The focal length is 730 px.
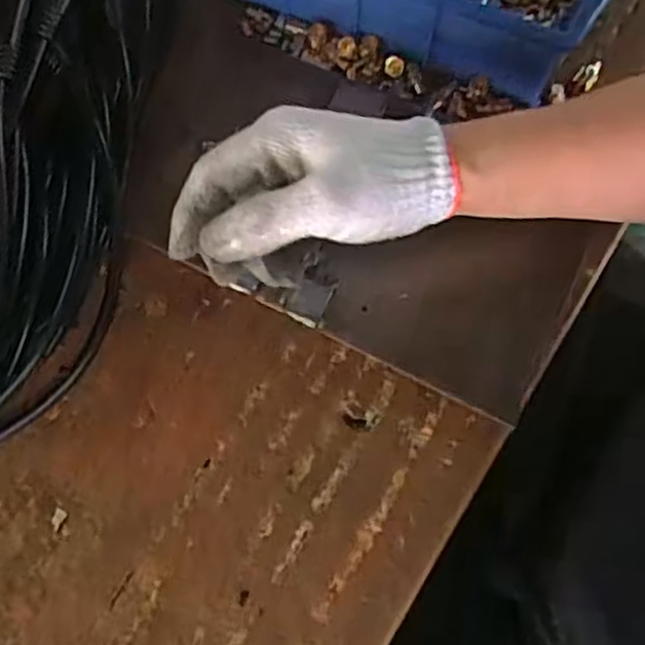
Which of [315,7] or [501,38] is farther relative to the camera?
[315,7]

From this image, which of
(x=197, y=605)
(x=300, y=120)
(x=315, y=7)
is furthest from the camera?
(x=315, y=7)

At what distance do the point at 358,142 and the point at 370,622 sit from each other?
0.27 meters

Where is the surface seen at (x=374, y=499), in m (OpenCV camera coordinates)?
(0.030, 0.105, 0.445)

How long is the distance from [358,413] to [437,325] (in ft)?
0.32

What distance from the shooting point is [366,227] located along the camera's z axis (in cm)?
37.0

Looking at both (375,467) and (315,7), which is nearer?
(375,467)

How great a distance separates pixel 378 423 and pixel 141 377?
15.3 centimetres

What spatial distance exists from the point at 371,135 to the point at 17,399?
27.1 cm

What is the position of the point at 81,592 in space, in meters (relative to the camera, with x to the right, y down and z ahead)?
(-0.142, 0.157, 0.428)

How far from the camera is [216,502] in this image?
0.44 metres

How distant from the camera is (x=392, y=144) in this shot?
36.8cm

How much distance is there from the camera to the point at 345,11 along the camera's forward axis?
0.49 metres

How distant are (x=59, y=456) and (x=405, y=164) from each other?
10.80 inches

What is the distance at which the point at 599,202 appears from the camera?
1.372ft

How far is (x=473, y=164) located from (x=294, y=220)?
9.9 cm

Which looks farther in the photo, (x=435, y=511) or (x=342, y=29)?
(x=342, y=29)

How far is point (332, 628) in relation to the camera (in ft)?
1.39

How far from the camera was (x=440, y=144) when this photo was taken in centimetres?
37.2

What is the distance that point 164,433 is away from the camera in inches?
17.89

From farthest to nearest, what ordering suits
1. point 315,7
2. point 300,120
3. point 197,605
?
1. point 315,7
2. point 197,605
3. point 300,120

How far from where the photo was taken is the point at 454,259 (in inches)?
19.49

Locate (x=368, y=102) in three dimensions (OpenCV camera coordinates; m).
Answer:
(0.031, -0.154, 0.502)
